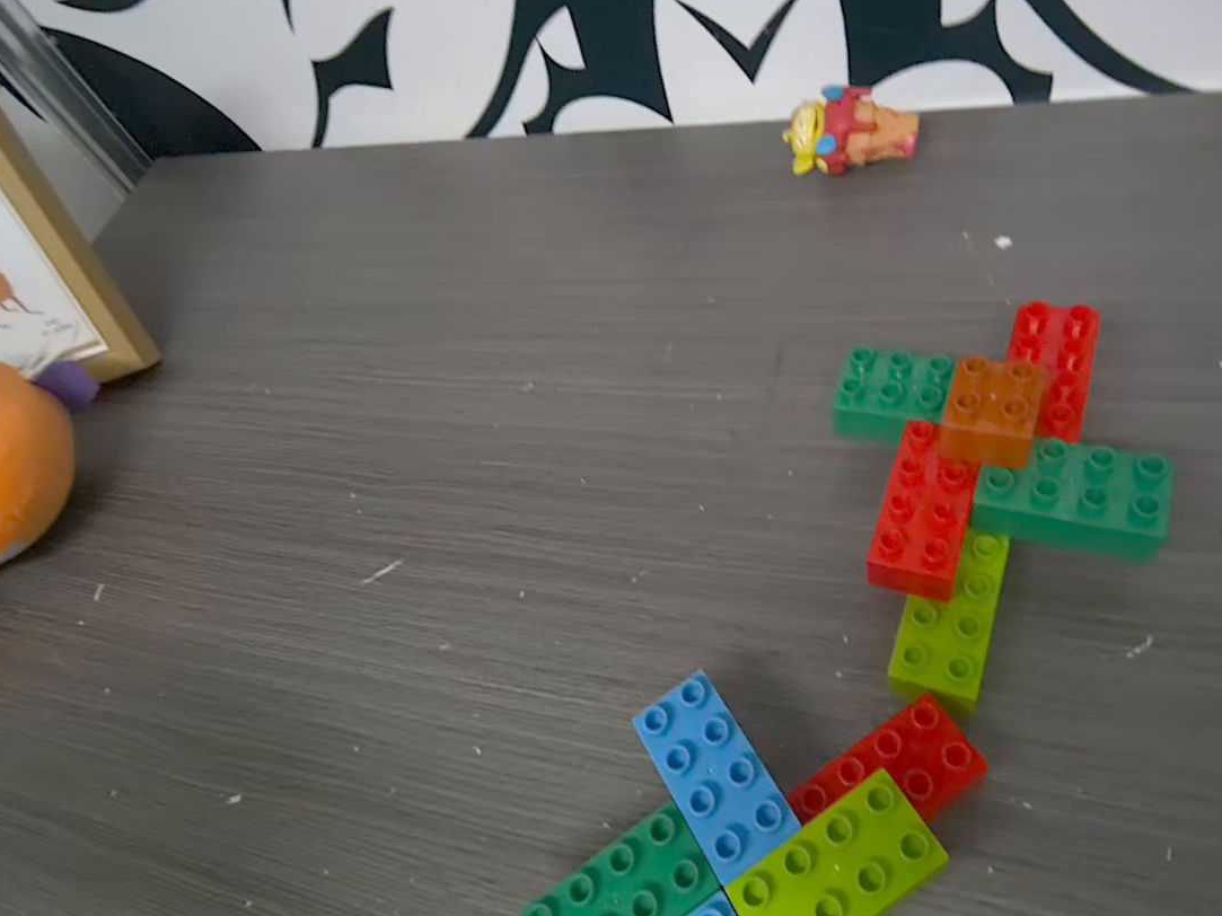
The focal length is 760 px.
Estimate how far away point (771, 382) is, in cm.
39.1
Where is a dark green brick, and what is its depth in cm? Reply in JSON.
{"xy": [1090, 494], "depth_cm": 27.5}
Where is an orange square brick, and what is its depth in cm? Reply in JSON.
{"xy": [992, 410], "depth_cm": 28.1}
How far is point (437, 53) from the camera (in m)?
0.554
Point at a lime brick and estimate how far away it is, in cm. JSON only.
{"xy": [864, 852], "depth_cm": 23.6}
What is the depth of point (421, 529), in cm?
40.4
